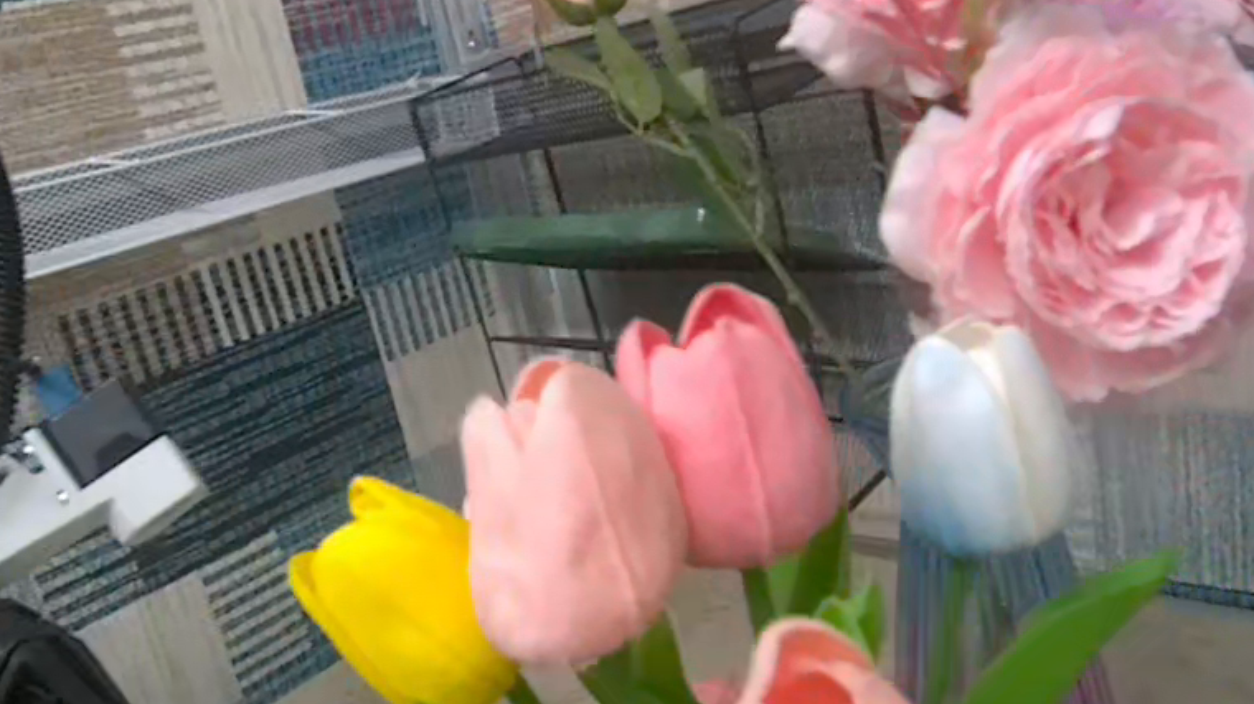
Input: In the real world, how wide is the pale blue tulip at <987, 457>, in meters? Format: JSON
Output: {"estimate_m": 0.03}
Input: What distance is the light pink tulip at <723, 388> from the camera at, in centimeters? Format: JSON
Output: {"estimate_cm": 18}
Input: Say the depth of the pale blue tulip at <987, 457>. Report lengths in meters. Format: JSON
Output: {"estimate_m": 0.21}
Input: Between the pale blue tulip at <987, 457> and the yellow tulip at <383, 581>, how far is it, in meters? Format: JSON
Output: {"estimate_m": 0.11}
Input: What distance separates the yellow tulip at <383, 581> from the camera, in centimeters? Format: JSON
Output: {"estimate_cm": 19}
